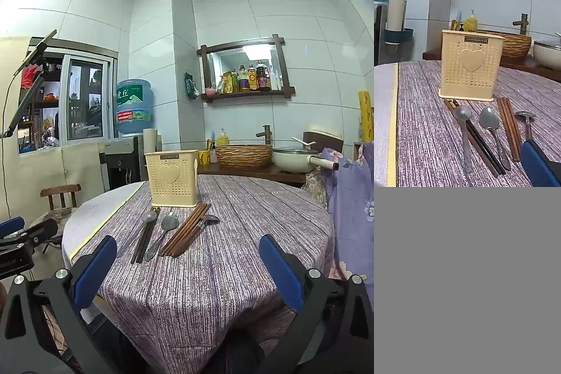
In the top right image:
Tell me how far into the scene the holder at (471, 64) sits, measured from the camera. -> approximately 0.452 m
point (431, 74) vs the spoons at (464, 127), which is further away -> point (431, 74)
What's the depth to point (419, 6)? -> approximately 1.059 m
